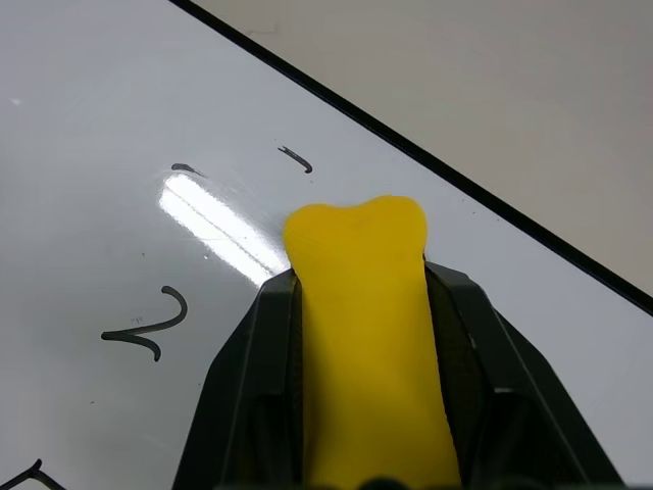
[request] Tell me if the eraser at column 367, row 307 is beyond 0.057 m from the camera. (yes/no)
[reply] yes
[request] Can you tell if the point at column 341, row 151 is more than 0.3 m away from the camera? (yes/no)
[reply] no
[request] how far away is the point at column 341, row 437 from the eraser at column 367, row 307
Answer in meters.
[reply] Around 0.027 m, point to point.
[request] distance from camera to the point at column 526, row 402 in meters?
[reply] The depth is 0.061 m.
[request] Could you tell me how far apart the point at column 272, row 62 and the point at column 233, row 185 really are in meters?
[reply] About 0.045 m, straight-line.
